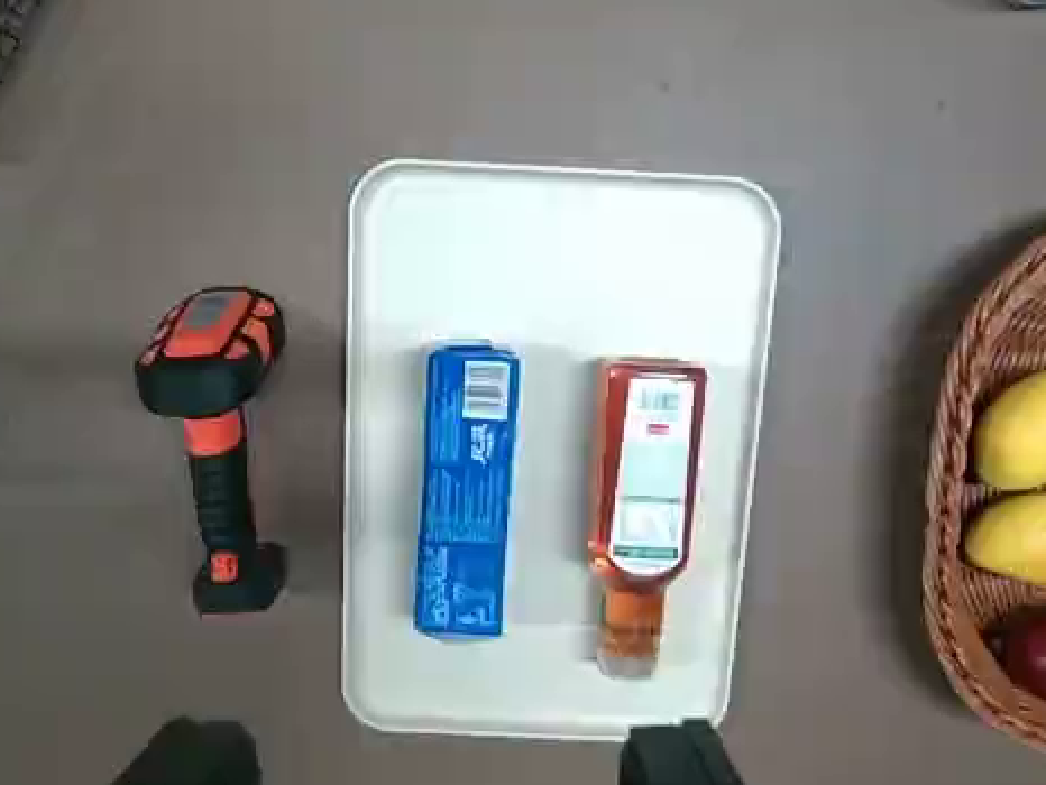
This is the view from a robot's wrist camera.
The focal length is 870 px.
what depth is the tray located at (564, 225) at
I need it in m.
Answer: ~0.537 m.
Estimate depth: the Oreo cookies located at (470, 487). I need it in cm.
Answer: ~51.4 cm.
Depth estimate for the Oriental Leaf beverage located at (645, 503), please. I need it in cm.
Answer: ~51.1 cm.
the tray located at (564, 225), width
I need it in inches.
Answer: ~10.5 in.
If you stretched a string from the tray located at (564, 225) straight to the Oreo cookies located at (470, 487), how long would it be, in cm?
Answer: ~17.3 cm.
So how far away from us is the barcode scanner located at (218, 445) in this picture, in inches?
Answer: ~19.1 in.
